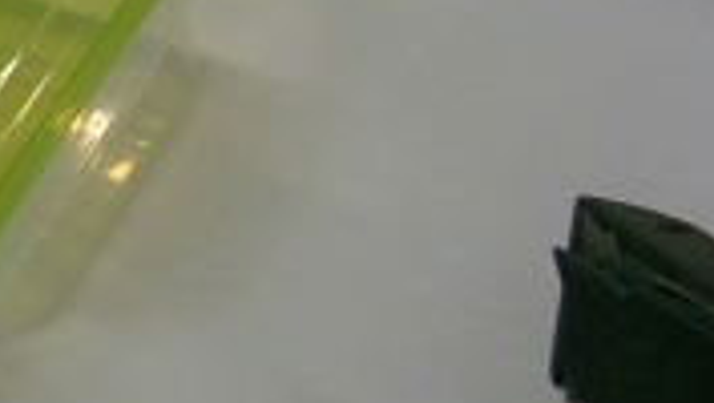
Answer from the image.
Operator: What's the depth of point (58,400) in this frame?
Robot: 18.6cm
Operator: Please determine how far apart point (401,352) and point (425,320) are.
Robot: 0.8cm
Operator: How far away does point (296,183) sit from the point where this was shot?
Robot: 20.2cm
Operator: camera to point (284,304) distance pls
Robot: 18.9cm
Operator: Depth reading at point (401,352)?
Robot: 18.1cm
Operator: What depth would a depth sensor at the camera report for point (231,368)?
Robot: 18.4cm
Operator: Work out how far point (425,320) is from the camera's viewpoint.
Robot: 18.3cm
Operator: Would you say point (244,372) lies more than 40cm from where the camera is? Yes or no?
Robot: No
